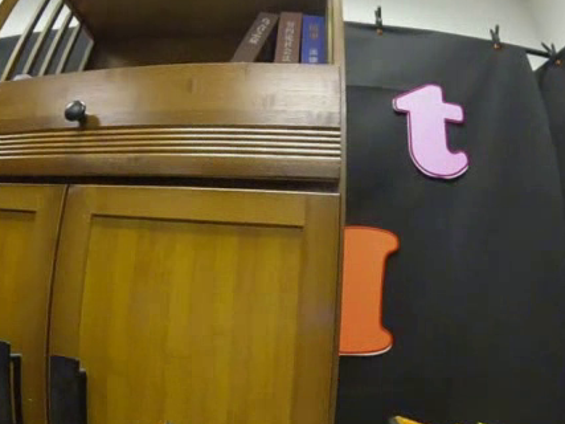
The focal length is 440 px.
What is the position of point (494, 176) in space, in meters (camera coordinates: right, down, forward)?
(0.562, -0.110, 1.024)

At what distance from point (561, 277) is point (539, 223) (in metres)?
0.172

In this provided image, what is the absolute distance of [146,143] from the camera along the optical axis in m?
0.437

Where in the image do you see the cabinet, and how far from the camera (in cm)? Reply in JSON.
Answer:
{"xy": [118, 325], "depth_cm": 38.3}

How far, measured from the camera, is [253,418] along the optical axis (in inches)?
13.82

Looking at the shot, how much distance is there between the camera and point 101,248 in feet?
1.332

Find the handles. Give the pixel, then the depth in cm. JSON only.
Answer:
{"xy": [1, 398], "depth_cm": 32.8}

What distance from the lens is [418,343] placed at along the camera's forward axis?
0.888 metres

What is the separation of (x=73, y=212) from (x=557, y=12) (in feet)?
8.744

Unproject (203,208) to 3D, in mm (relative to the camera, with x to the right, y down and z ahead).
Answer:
(-77, -4, 407)

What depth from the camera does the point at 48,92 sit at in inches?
18.73

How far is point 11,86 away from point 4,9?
353 mm

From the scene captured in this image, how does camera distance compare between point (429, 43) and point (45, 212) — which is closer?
point (45, 212)

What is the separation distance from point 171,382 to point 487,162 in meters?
1.003

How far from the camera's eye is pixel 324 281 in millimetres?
382

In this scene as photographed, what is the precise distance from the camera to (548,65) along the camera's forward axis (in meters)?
1.148

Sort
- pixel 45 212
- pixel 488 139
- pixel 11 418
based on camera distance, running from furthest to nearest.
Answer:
pixel 488 139, pixel 45 212, pixel 11 418

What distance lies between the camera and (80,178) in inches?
17.18

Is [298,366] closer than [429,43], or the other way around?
[298,366]
